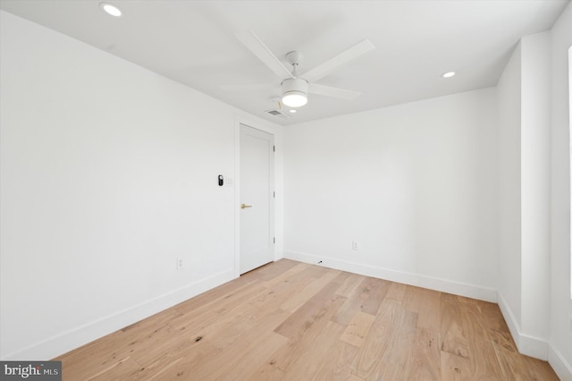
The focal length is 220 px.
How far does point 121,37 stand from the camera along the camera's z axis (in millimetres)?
1765

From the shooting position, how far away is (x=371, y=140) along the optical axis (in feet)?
10.9

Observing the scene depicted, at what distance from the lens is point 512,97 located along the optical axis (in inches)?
79.0

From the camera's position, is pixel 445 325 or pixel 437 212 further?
pixel 437 212

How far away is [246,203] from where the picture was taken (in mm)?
3484

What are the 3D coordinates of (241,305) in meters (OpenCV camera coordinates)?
(-0.50, 1.29, 2.50)

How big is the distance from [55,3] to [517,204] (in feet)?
12.3

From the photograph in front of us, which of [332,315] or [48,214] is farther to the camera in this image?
[332,315]

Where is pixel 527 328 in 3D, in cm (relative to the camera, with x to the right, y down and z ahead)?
(191, 109, 176)

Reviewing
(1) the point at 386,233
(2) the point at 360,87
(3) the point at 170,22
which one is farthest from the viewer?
(1) the point at 386,233

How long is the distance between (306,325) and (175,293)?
1488 millimetres

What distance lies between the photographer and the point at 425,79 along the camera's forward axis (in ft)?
7.86

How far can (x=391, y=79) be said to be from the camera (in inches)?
94.0

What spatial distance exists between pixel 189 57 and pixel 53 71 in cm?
101

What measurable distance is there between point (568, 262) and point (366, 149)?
2295 mm

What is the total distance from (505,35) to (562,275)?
5.91 ft

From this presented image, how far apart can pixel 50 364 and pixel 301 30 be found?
308cm

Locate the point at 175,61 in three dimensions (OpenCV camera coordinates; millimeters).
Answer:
(-1039, -1215, 2092)

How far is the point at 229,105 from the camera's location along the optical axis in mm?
3139

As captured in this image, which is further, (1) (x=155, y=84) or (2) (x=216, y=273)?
(2) (x=216, y=273)

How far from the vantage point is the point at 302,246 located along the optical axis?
4012 mm

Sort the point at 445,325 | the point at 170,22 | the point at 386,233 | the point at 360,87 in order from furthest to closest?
1. the point at 386,233
2. the point at 360,87
3. the point at 445,325
4. the point at 170,22

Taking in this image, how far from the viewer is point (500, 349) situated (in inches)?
71.3
